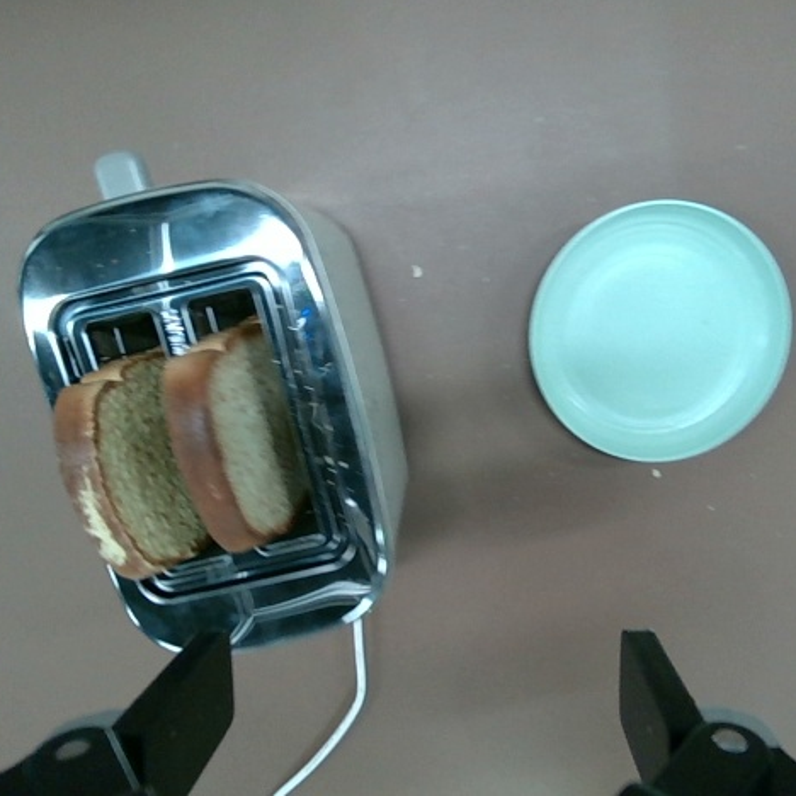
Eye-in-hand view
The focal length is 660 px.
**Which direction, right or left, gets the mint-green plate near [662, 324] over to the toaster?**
Left

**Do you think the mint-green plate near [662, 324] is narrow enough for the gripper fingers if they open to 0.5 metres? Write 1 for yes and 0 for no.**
1

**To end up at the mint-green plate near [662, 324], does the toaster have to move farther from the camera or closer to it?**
Farther

